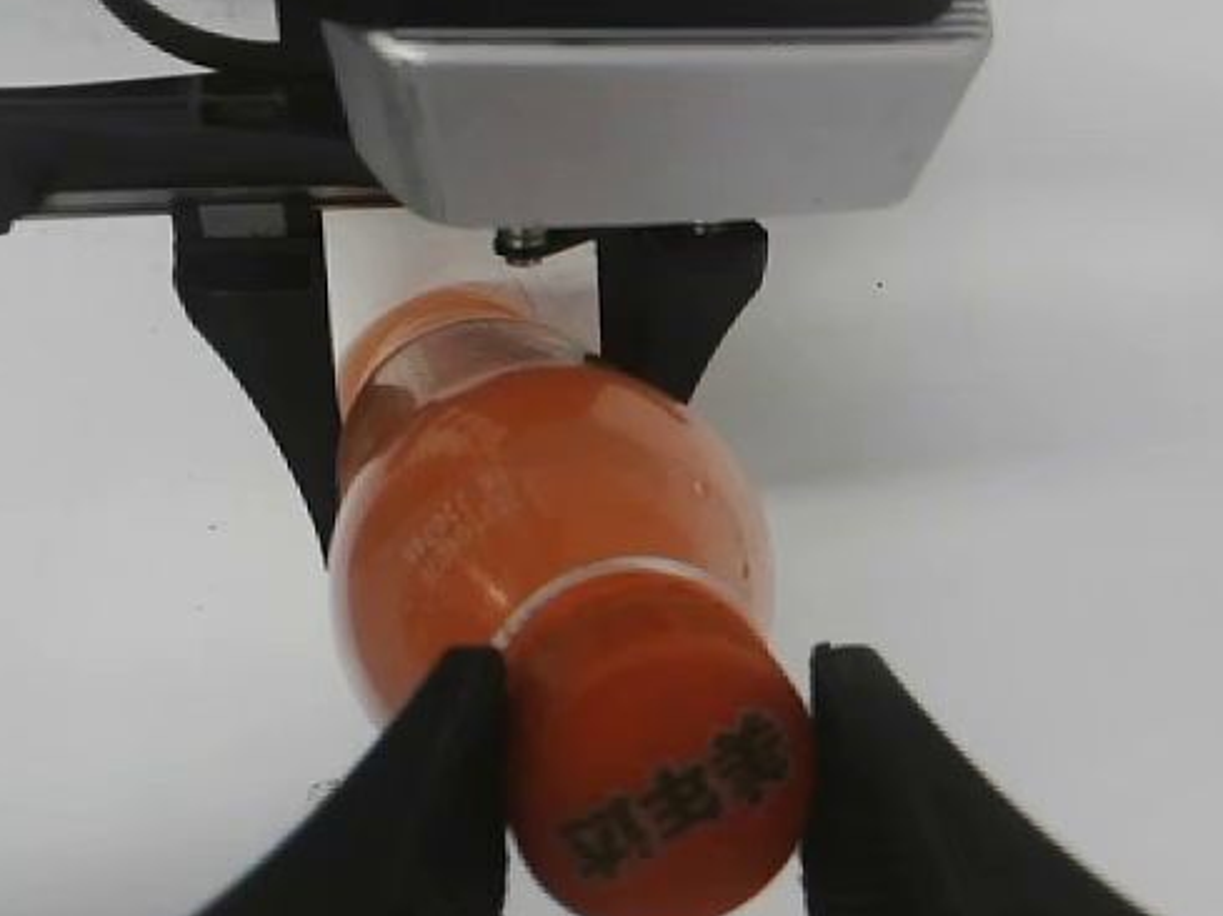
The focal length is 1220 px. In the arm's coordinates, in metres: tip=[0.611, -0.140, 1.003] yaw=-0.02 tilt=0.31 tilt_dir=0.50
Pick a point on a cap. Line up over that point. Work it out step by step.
Cap: at (661, 782)
Going straight down, the gripper lands at: (661, 750)
Gap right in the image ≈ -0.004 m
Gap up in the image ≈ 0.003 m
Image right, in the arm's axes = (cos(yaw), sin(yaw)) = (cos(-0.02), sin(-0.02)) = (1.000, -0.020)
Image up, in the arm's axes = (-sin(yaw), cos(yaw)) = (0.020, 1.000)
Move = gap right × image right + gap up × image up = -0.004 × (1.000, -0.020) + 0.003 × (0.020, 1.000) = (-0.004, 0.003) m
Goal = tip + move = (0.611, -0.140) + (-0.004, 0.003) = (0.607, -0.137) m
Distance to move = √((-0.004)² + 0.003²) = 0.005 m
Lined up before the move (within 0.02 m)? 0.005 < 0.02, so yes
